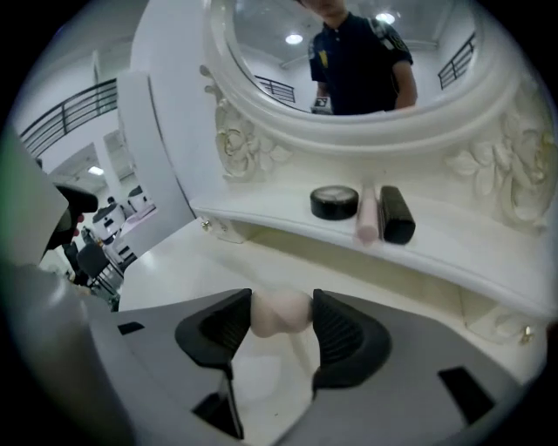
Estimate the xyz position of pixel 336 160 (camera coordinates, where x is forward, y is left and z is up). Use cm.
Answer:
(17.2, -7.9, 9.3)

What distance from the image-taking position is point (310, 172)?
21.2cm

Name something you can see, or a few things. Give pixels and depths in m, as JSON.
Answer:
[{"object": "compact", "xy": [336, 202], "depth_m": 0.117}]

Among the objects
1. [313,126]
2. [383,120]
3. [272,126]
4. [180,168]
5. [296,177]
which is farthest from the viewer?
[180,168]

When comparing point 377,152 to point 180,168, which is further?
point 180,168

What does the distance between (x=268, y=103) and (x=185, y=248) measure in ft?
1.213

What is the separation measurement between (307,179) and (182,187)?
1.179m

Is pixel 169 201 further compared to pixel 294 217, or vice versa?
pixel 169 201

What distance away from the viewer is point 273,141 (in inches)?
8.46

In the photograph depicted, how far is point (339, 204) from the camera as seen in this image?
11.5cm

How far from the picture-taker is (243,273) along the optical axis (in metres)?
0.210

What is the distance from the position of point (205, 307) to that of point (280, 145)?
0.802 feet

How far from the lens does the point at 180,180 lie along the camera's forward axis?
0.910 metres

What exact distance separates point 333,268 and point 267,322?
0.444 feet

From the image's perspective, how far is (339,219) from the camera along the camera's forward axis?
0.121m

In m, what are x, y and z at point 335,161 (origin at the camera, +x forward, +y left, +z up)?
(0.175, -0.078, 0.092)

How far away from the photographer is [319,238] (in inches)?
4.82

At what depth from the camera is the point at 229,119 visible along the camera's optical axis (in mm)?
234
